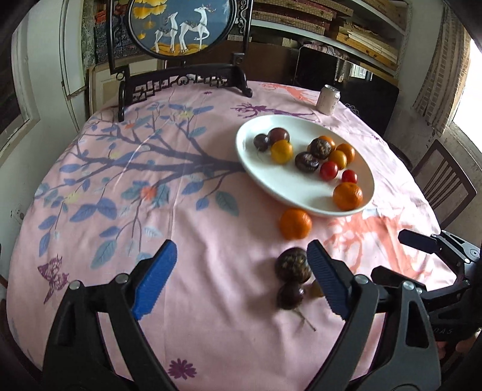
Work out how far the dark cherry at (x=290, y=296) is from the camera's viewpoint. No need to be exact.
It's roughly 15 cm from the lens.
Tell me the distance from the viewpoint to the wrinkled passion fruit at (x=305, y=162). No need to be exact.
28 cm from the camera.
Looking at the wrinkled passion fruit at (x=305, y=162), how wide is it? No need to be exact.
Looks like 4 cm.
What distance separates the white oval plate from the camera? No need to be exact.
The camera is 27 cm from the white oval plate.
